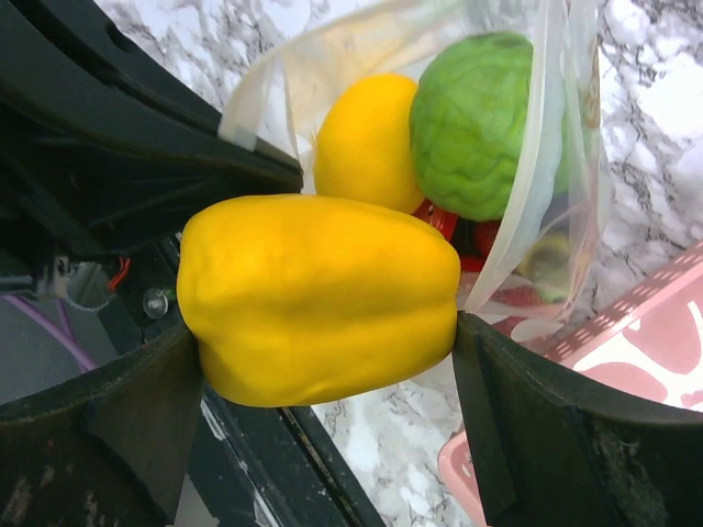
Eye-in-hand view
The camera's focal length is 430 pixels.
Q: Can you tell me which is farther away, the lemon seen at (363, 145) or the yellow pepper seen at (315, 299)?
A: The farther one is the lemon.
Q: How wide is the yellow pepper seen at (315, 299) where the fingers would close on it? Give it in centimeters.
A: It's about 8.2 cm across.
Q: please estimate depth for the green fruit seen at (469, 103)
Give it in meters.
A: Roughly 0.153 m.
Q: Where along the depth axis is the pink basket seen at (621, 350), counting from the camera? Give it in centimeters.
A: Roughly 29.8 cm.
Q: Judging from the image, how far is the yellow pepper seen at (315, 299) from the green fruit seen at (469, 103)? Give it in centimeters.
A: I'd say 9.1 cm.
